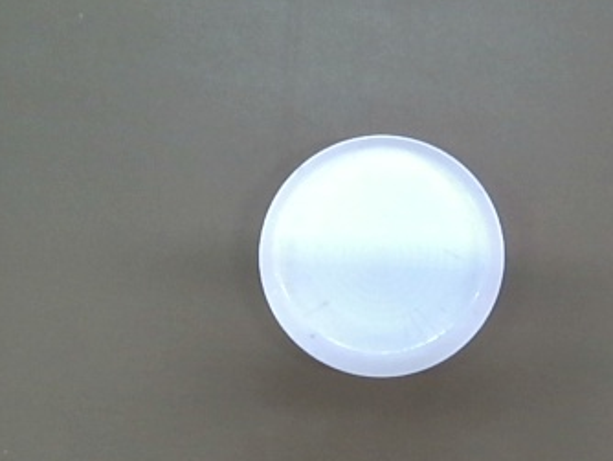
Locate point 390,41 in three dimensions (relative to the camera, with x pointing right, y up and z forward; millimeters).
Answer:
(62, 139, 529)

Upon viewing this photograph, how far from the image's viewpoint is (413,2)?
524 millimetres

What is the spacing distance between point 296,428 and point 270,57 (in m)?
0.289

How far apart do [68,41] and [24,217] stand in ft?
0.448

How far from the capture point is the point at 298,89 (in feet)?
1.768

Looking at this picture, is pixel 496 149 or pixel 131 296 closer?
pixel 496 149

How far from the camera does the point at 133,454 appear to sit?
0.585 metres

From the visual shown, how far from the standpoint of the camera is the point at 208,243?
0.559m

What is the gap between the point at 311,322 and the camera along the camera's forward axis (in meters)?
0.551

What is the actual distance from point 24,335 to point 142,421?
0.114 meters

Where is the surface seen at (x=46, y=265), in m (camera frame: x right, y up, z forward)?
(-0.199, -0.028, 0.572)

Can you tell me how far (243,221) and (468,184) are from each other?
17.3 cm

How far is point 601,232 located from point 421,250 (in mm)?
141

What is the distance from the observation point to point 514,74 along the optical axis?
52.3 centimetres

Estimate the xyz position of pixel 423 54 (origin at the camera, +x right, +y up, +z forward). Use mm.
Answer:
(87, 130, 527)

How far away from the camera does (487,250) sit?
528 millimetres

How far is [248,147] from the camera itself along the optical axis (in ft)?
1.795

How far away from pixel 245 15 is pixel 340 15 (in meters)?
0.070

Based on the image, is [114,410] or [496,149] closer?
[496,149]

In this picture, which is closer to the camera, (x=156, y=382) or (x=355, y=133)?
(x=355, y=133)

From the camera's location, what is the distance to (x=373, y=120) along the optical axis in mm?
536
